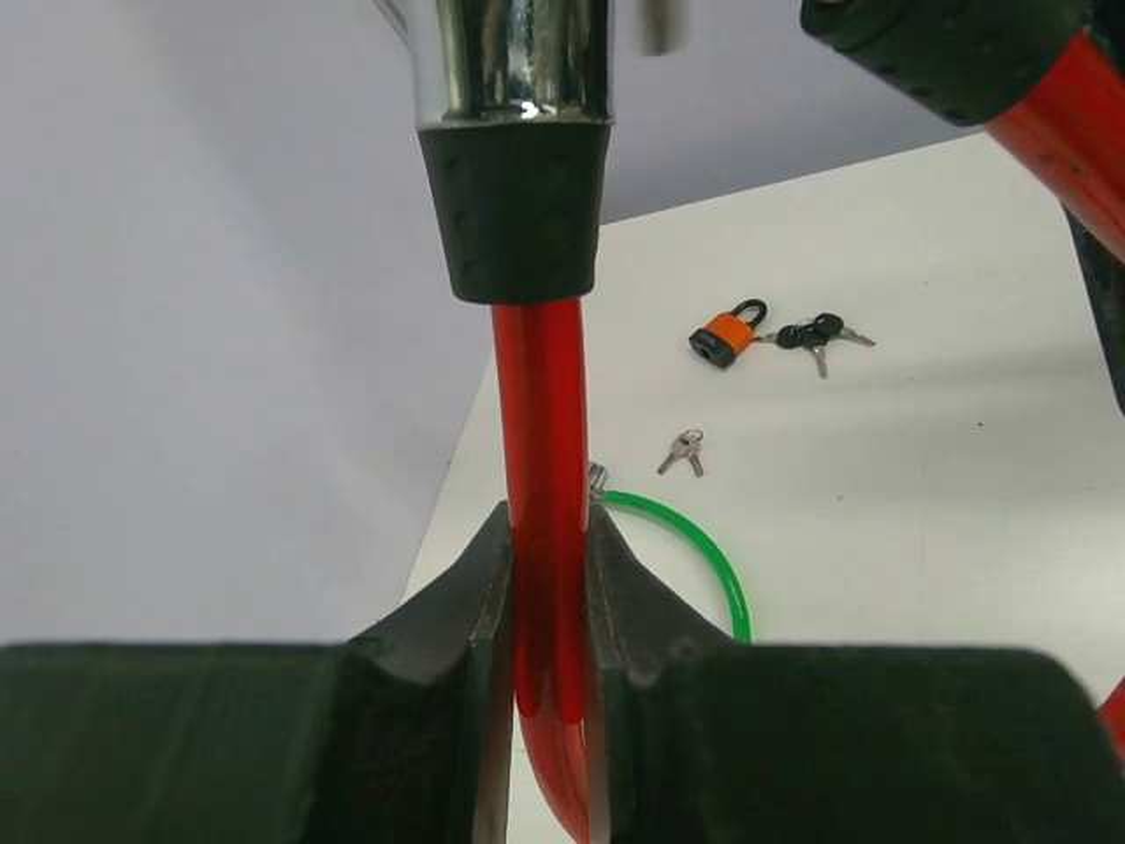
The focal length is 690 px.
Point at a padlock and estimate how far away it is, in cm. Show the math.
Position in the image: (728, 334)
Endpoints: (703, 357), (761, 299)
Apparent size = sqrt((761 - 703)^2 + (357 - 299)^2) = 82 px
Physical size ≈ 7.8 cm
Distance = focal length * physical size / apparent size = 690 * 7.8 / 82 = 65.6 cm
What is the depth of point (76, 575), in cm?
44.0
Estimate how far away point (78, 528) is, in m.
0.443
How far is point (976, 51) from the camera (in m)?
0.082
